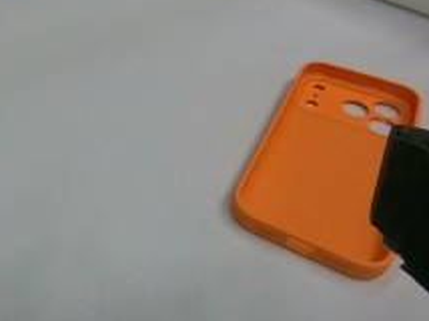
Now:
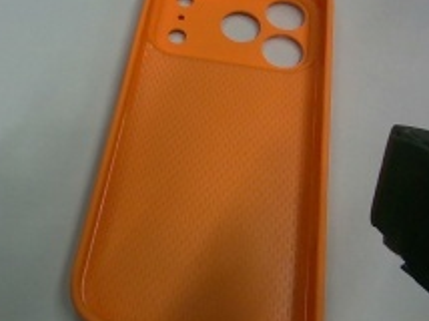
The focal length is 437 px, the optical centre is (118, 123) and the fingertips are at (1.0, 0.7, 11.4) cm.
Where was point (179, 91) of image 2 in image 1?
[310, 130]
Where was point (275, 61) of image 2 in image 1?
[377, 131]
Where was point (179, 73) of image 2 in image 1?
[312, 122]
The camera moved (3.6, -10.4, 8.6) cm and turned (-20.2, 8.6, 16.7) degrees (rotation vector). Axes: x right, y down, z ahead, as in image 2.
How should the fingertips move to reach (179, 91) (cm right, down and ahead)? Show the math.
Match in image 1: (310, 130)
Lens distortion: small
With the camera's turn undone = (310, 130) rotated by (20.2, -8.6, -16.7) degrees = (219, -73)
Parallax in y = -73 - 91 = -164 px
Pixels from centre = -73 - 123 = -196 px
Depth = (focal length * move down - pixels from centre * move ahead) / parallax = (437 * (-10.4) - (-196) * 8.6) / (-164) = (-4544.8 - (-1685.6)) / (-164) = -2859.2 / (-164) = 17.4 cm
Right of the camera = (x - centre x) * depth / focal length = (179 - 118) * 17.4 / 437 = 2.4 cm
Down from the camera = (y - centre y) * depth / focal length = (91 - 123) * 17.4 / 437 = -1.3 cm
From the fingertips = (right, down, depth) - fingertips = (2.4, -1.3, 17.4) - (1.0, 0.7, 11.4) = (1.4, -2.0, 6.0) cm
Between the fingers? no
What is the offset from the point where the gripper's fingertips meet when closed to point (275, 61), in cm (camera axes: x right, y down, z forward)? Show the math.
Match in image 1: (377, 131)
Lens distortion: small
With the camera's turn undone = (377, 131) rotated by (20.2, -8.6, -16.7) degrees = (282, -90)
Parallax in y = -90 - 61 = -151 px
Pixels from centre = -90 - 123 = -213 px
Depth = (focal length * move down - pixels from centre * move ahead) / parallax = (437 * (-10.4) - (-213) * 8.6) / (-151) = (-4544.8 - (-1831.8)) / (-151) = -2713 / (-151) = 18.0 cm
Right of the camera = (x - centre x) * depth / focal length = (275 - 118) * 18.0 / 437 = 6.5 cm
Down from the camera = (y - centre y) * depth / focal length = (61 - 123) * 18.0 / 437 = -2.6 cm
From the fingertips = (right, down, depth) - fingertips = (6.5, -2.6, 18.0) - (1.0, 0.7, 11.4) = (5.5, -3.3, 6.6) cm
Between the fingers? no
